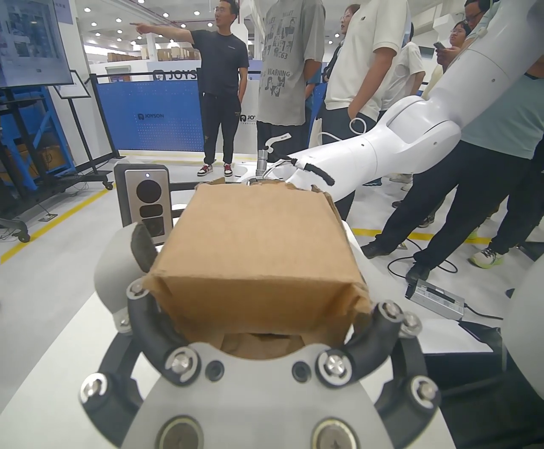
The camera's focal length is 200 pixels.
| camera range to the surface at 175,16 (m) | 3.95 |
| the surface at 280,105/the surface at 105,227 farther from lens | surface at 105,227 |
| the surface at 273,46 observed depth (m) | 1.15 |
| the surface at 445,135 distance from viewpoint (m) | 0.30 |
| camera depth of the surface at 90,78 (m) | 2.49 |
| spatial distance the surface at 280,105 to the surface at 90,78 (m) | 2.95 |
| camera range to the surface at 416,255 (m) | 1.27 |
